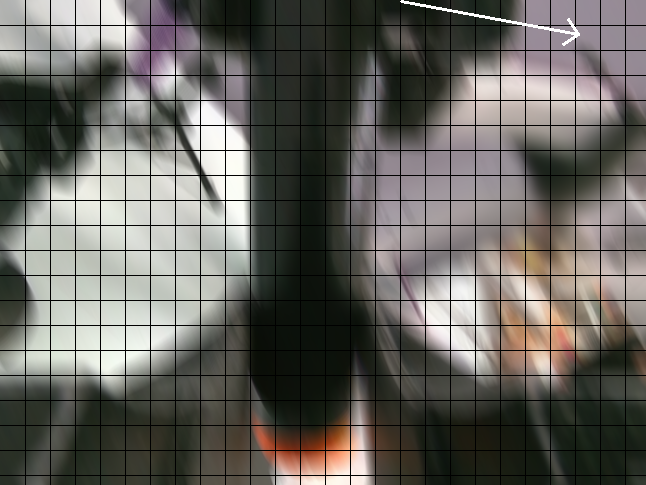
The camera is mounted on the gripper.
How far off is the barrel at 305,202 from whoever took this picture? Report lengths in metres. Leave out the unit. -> 0.108
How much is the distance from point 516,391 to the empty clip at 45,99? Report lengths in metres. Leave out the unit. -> 0.230
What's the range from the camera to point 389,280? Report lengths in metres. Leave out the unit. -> 0.814
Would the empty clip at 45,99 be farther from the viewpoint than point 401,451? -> Yep
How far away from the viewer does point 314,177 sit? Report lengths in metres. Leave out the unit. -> 0.106
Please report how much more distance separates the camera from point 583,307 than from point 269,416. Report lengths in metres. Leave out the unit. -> 3.950
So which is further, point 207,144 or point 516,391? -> point 207,144
